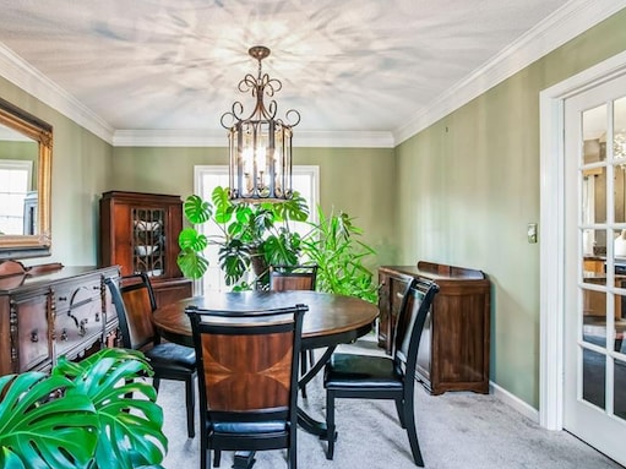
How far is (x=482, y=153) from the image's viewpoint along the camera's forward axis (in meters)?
3.29

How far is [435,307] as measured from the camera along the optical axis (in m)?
3.11

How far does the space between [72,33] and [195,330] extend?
200cm

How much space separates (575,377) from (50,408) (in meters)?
2.66

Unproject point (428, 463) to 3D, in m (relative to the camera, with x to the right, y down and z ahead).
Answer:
(0.59, 1.18, 2.20)

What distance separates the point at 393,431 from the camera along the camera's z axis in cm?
254

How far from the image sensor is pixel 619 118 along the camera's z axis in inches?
87.3

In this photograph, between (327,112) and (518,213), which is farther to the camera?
(327,112)

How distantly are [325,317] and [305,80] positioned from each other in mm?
1957

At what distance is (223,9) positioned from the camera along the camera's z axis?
2198 mm

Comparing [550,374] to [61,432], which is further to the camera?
[550,374]

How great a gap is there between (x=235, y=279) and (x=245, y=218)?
68 cm

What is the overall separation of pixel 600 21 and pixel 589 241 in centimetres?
114

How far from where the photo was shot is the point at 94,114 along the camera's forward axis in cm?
403

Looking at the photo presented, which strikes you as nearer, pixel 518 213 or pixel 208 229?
pixel 518 213

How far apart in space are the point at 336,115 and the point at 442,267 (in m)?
1.85

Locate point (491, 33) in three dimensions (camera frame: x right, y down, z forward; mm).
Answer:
(1083, -1223, 2596)

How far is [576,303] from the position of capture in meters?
2.49

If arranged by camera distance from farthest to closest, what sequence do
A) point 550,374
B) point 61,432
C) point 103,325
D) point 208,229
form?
point 208,229
point 103,325
point 550,374
point 61,432

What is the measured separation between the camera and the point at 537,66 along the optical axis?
2.67 metres

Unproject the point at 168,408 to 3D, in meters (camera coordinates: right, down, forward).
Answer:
(-1.01, 1.21, 2.87)

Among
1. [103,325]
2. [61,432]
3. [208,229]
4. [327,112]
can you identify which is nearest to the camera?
[61,432]

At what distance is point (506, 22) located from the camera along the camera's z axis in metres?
2.46
